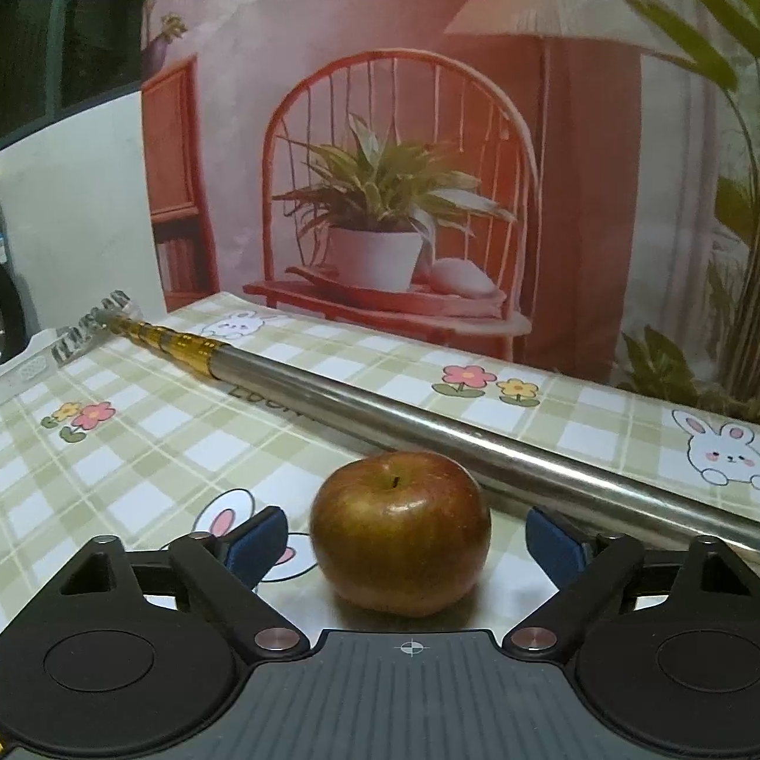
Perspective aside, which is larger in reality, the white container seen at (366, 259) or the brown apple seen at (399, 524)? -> the white container
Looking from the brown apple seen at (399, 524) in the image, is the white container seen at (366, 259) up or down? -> up
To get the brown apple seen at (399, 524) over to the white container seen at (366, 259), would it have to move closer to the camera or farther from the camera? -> farther
